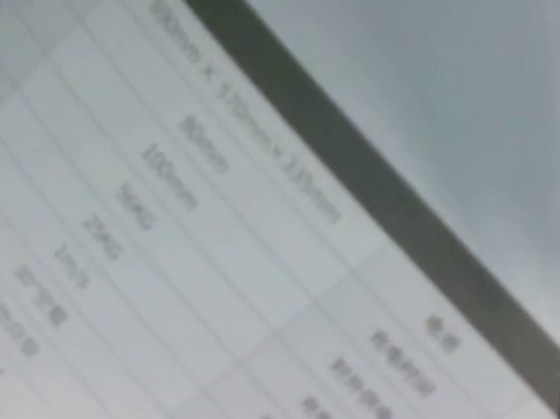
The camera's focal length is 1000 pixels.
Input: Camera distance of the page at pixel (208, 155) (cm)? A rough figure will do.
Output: 18 cm
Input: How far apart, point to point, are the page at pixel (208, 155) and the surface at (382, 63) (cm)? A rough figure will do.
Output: 4 cm
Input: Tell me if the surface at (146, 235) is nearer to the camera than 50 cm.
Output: yes
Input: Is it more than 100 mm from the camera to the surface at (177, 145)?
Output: yes
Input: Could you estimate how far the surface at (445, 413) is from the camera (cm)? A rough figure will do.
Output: 18 cm
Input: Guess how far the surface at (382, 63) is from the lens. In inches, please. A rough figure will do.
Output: 7 in
